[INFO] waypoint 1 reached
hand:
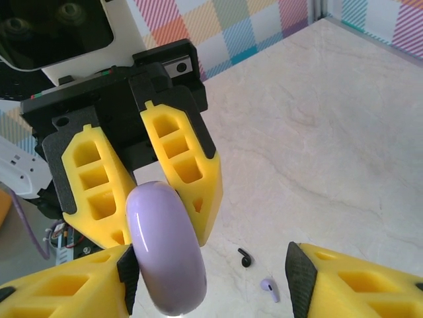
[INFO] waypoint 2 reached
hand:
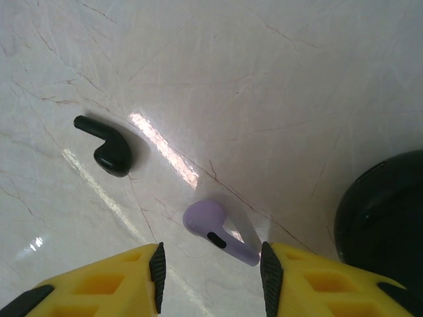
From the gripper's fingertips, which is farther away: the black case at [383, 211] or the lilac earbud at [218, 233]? black case
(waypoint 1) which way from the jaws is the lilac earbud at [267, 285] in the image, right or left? right
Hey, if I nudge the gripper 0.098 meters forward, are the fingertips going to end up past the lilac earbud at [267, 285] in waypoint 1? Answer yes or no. no
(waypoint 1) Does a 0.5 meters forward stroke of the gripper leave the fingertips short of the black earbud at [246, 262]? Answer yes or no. no
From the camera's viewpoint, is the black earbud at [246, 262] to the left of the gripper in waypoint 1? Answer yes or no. no
